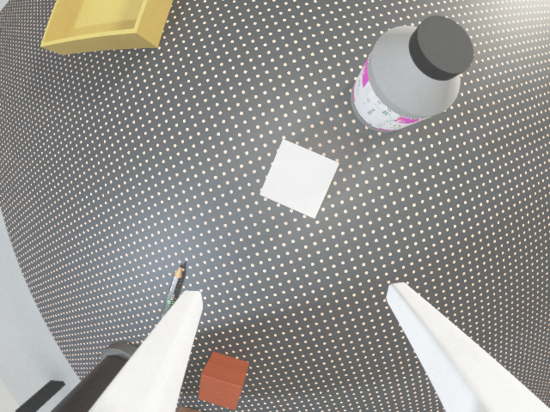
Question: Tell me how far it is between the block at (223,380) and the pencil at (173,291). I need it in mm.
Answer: about 103 mm

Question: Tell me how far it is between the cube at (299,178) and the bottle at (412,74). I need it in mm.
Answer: about 105 mm

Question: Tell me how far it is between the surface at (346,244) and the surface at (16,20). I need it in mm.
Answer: about 614 mm

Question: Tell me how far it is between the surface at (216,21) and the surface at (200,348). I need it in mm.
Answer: about 341 mm

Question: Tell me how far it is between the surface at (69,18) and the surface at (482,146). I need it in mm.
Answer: about 492 mm

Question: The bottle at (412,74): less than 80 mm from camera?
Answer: no

